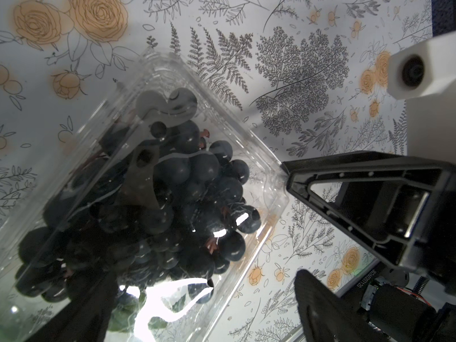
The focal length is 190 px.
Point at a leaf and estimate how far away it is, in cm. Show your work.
Pixel: (77, 40)
Edges: (68, 51), (82, 35)
Apparent span = √((82 − 68)² + (51 − 35)²) = 21 px
Real span ≈ 1.5 cm
Distance = focal length × real span ÷ apparent span = 190 × 1.5 ÷ 21 = 13.6 cm
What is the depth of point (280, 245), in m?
0.234
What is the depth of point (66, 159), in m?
0.146
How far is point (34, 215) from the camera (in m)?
0.142
